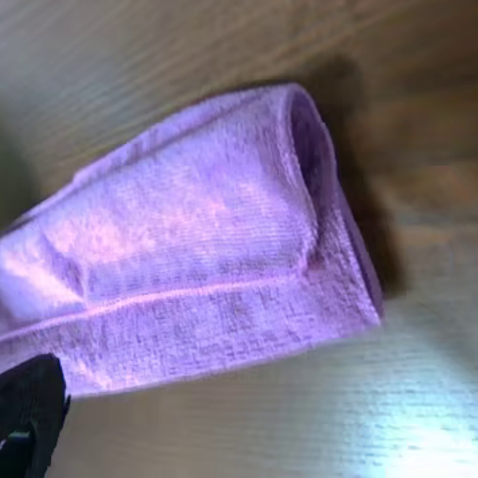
For this frame, decide whether the end effector is aligned with the cloth at [183, 271] to within 1 inch.
No.
From this vantage point, how far off is the cloth at [183, 271]? In inches, please.
7.3 inches.
